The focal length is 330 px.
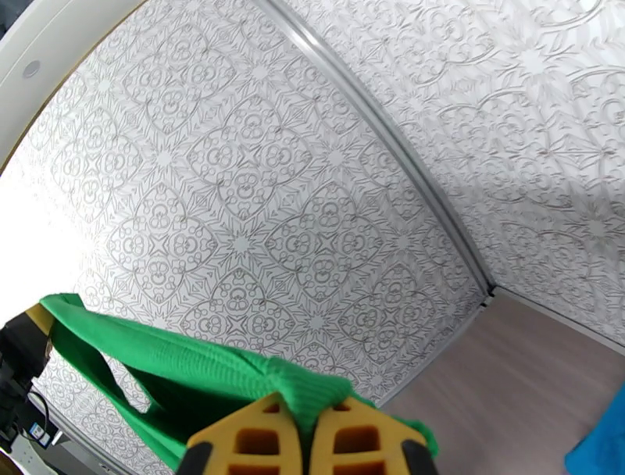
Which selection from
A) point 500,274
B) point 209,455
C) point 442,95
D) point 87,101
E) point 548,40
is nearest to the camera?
point 209,455

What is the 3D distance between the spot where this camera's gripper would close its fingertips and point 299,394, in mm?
21

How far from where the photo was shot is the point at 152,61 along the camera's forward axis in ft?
1.576

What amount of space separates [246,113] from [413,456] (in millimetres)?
560

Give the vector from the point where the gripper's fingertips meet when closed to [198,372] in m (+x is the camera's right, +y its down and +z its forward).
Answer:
(-0.040, -0.005, 0.009)

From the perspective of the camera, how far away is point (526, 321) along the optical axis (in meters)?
0.493

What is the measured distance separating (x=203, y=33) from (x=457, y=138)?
474mm

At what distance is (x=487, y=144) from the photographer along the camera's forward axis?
368mm

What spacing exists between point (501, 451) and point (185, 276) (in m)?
0.607

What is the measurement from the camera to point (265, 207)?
0.566 metres

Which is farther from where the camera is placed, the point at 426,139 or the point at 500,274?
the point at 500,274

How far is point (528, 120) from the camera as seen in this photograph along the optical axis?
27.4 centimetres

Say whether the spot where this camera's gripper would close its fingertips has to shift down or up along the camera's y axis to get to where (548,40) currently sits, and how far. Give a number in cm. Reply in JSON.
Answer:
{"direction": "up", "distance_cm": 22.0}

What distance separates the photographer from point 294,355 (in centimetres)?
62.5

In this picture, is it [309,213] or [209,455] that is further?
[309,213]

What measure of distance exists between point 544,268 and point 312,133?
1.505ft

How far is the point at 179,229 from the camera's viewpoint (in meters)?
0.546

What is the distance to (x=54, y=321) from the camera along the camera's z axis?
239 mm

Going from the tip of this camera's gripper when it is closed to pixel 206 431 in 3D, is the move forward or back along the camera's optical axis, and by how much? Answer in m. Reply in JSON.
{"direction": "back", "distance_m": 0.026}

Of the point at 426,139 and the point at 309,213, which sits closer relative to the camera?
the point at 426,139

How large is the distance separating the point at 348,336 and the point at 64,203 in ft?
2.063

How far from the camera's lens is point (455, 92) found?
0.347m

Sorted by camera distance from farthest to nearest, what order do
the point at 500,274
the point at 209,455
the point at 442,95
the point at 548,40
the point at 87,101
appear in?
1. the point at 500,274
2. the point at 87,101
3. the point at 442,95
4. the point at 548,40
5. the point at 209,455

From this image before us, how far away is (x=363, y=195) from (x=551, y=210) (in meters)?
0.337

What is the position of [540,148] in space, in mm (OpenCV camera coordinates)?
(259, -103, 286)

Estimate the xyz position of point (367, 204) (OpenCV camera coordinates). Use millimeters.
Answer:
(104, -66, 593)

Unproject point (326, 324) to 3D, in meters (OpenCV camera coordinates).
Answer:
(0.032, 0.162, 0.625)
